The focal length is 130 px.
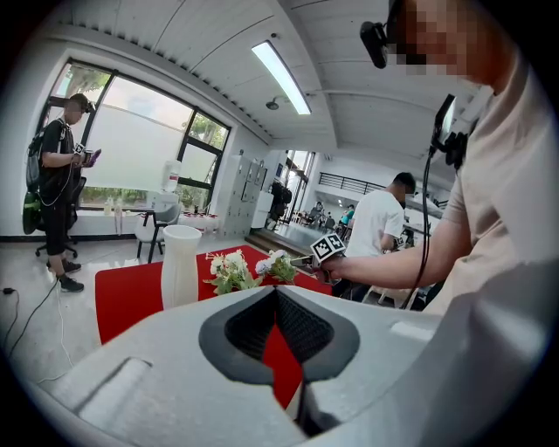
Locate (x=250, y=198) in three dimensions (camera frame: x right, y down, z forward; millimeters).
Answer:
(-623, -525, 3067)

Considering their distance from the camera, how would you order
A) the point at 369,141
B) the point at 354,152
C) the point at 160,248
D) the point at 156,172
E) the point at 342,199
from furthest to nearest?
the point at 342,199 > the point at 354,152 > the point at 369,141 > the point at 156,172 > the point at 160,248

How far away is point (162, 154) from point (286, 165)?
3488 millimetres

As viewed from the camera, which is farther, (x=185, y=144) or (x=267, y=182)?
(x=267, y=182)

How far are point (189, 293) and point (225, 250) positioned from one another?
20.36 inches

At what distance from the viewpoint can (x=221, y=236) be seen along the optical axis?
8.916 feet

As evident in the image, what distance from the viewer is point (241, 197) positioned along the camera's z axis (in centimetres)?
284.1

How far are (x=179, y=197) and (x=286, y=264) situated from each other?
2933 millimetres

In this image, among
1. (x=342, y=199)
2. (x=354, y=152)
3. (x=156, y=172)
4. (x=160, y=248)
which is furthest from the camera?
(x=342, y=199)

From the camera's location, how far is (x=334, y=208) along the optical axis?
4.413 meters

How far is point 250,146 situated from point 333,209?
3.357 metres

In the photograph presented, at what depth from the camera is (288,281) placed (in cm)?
55.7

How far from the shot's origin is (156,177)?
1.906m

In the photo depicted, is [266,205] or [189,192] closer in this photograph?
[189,192]

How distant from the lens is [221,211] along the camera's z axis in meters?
2.705

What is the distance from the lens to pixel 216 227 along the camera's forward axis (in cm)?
271.0

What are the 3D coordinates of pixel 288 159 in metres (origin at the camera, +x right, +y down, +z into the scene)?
(0.411, -2.083, 4.221)

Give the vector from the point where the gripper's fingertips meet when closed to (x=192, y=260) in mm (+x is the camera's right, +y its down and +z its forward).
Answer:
(-185, 31, 136)

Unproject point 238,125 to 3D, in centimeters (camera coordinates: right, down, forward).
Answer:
(-86.0, -219.0, 257.9)

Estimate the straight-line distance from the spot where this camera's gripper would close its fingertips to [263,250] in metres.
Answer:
2.961

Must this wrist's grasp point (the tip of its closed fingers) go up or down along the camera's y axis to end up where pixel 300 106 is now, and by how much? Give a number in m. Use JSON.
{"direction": "up", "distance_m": 1.670}

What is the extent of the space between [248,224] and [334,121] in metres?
2.935

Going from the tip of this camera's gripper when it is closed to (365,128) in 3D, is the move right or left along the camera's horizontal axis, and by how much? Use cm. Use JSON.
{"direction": "right", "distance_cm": 165.3}

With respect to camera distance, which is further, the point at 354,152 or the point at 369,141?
the point at 354,152

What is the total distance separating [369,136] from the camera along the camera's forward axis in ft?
6.778

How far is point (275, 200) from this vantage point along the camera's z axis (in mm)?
3889

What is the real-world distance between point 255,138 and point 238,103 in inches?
41.04
